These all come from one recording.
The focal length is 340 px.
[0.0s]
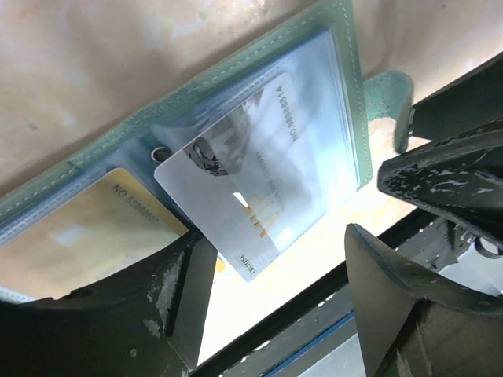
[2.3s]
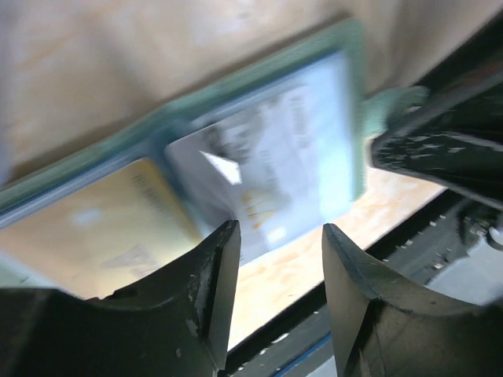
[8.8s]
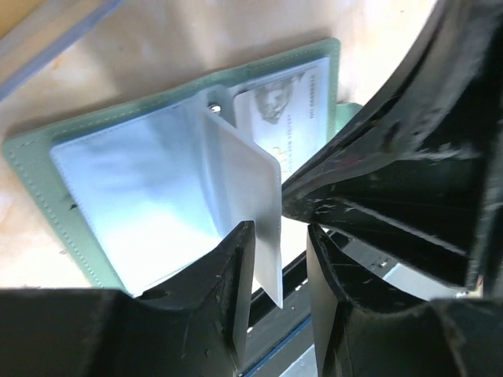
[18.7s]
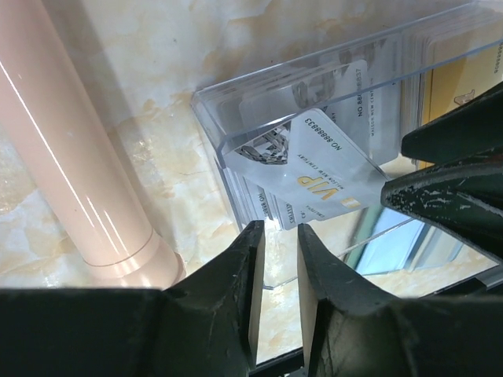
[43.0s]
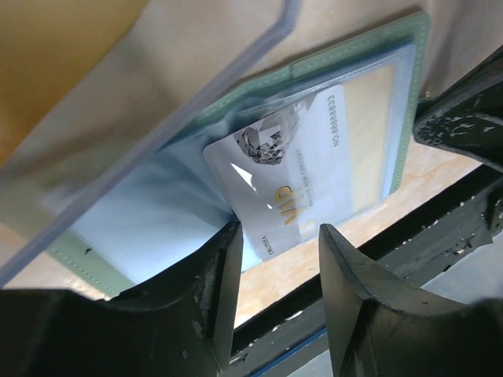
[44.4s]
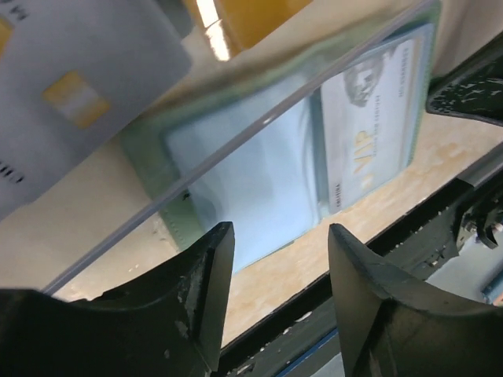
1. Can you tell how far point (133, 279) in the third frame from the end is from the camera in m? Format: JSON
{"answer_m": 0.174}
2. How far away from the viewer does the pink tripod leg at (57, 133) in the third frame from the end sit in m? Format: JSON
{"answer_m": 0.135}
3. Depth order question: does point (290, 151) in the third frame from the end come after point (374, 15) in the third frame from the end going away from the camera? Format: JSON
{"answer": false}
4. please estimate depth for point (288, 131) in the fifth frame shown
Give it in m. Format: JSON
{"answer_m": 0.129}
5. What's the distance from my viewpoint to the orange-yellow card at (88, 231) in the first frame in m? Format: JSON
{"answer_m": 0.129}
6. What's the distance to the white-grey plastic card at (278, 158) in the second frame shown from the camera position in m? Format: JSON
{"answer_m": 0.138}
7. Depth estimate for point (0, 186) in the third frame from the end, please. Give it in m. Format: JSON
{"answer_m": 0.170}
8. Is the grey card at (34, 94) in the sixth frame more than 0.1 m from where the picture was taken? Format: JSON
{"answer": false}
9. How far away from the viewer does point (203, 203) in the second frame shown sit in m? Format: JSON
{"answer_m": 0.136}
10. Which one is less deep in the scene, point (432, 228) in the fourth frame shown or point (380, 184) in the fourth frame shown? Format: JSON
{"answer": "point (380, 184) in the fourth frame shown"}
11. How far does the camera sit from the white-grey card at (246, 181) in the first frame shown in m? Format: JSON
{"answer_m": 0.130}
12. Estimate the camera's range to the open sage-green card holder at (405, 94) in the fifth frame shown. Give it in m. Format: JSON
{"answer_m": 0.140}
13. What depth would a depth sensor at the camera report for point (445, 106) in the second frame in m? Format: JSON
{"answer_m": 0.107}
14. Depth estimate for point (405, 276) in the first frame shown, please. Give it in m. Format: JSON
{"answer_m": 0.085}
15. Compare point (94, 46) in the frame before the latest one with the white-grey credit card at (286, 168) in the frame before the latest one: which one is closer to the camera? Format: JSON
{"answer": "point (94, 46) in the frame before the latest one"}
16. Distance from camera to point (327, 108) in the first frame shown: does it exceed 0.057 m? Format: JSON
{"answer": true}
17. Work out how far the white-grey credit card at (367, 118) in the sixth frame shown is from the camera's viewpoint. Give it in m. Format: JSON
{"answer_m": 0.179}
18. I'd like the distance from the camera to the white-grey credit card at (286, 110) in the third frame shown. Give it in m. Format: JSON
{"answer_m": 0.176}
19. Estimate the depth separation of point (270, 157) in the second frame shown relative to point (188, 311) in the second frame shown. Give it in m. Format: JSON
{"answer_m": 0.064}
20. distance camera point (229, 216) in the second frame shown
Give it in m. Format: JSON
{"answer_m": 0.147}
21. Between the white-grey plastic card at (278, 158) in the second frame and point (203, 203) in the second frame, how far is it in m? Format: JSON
{"answer_m": 0.035}
